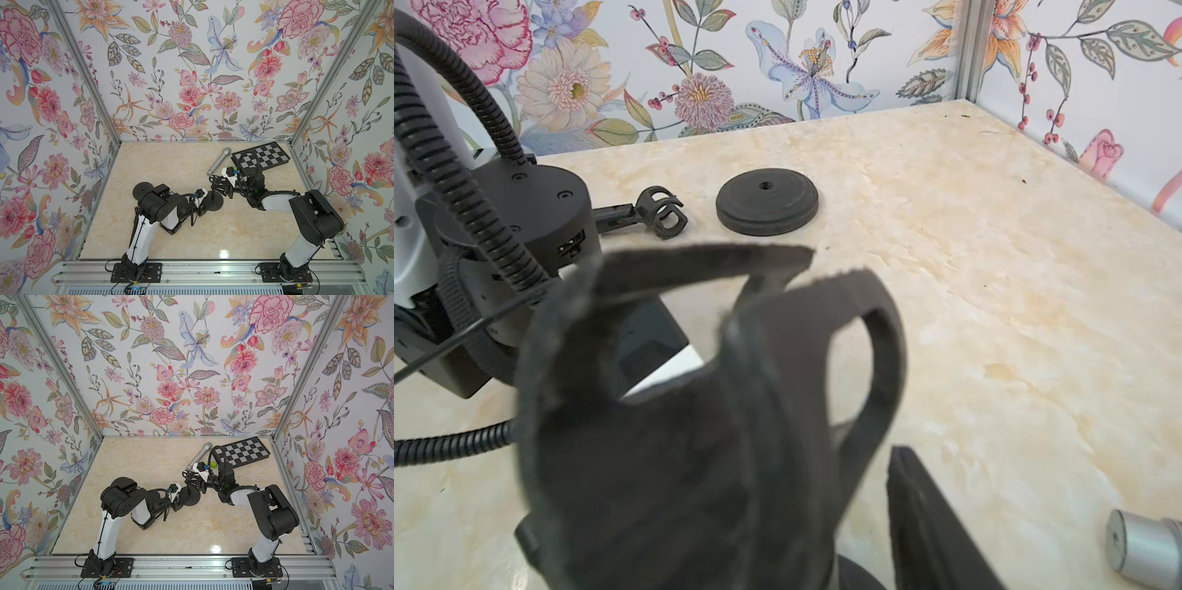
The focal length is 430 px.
Q1. To get my fingers lined up with the small black spare clip at [662, 211], which way and how far do I move sideways? No need to be exact.
A1. 16 centimeters to the left

Q2. Is the gripper going to be short of the small black spare clip at [662, 211] even after moving 50 centimeters in the direction it points? True or false?
A2. false

